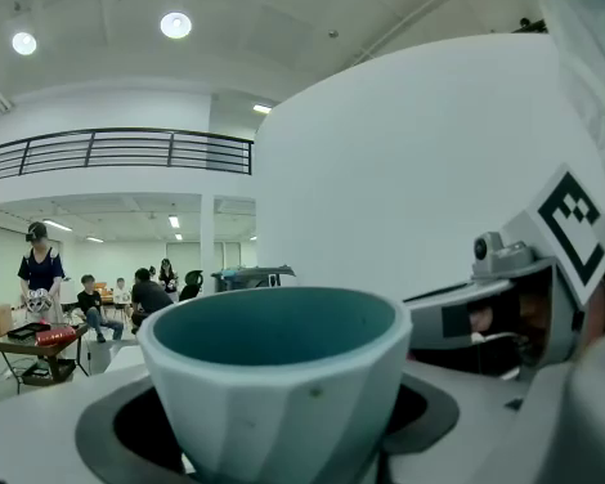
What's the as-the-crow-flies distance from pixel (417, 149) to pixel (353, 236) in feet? approximately 2.6 ft
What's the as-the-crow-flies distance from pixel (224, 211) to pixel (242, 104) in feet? approximately 10.3 ft
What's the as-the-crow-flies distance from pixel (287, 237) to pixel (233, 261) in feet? approximately 17.0 ft
